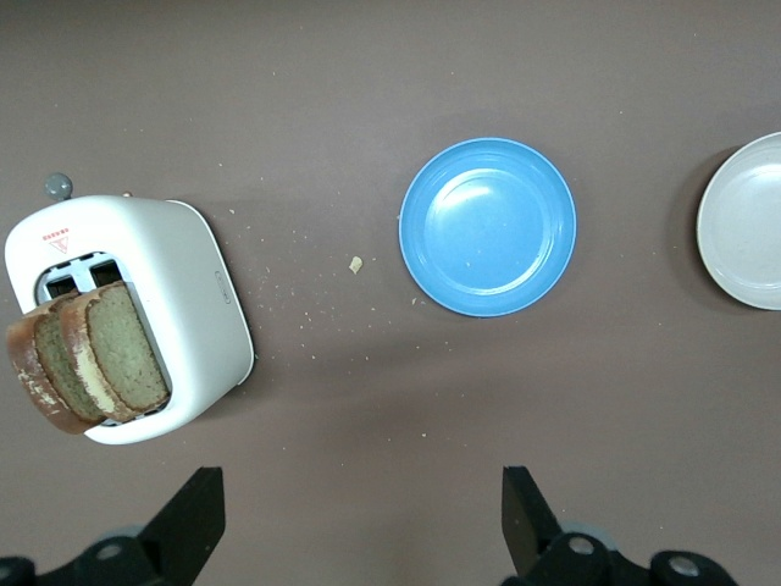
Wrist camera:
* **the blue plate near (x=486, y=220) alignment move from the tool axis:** right: 115 mm, then up: 118 mm
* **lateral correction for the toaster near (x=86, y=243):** left
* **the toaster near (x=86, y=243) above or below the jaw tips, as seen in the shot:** above
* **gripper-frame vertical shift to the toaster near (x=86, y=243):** up: 88 mm
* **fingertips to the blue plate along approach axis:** 388 mm
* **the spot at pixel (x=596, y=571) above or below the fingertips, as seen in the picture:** below
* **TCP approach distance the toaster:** 245 mm
